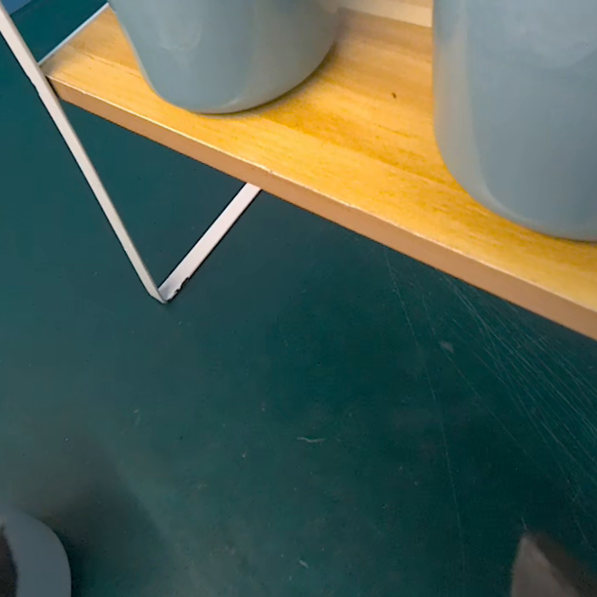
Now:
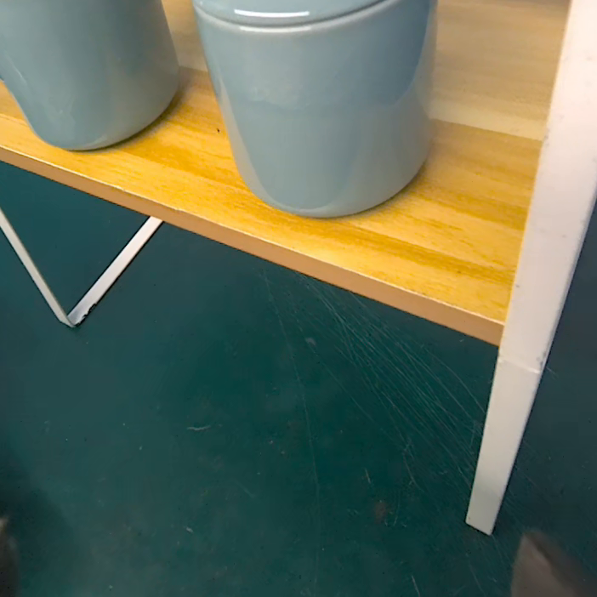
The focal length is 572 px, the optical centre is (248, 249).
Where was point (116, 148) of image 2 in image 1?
[256, 112]
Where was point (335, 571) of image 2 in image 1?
out of view
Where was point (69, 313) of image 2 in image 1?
[160, 286]
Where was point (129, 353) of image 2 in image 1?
[228, 339]
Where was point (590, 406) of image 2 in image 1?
out of view
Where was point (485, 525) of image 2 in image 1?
out of view
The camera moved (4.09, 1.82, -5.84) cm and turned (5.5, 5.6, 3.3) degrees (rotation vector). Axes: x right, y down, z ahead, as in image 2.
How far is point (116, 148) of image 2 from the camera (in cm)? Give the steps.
In image 1: (256, 112)
Lens distortion: small, but non-square pixels can throw off triangulation
Depth: about 26.0 cm
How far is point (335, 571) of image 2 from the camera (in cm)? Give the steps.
In image 1: out of view, so can't triangulate
Depth: about 28.8 cm
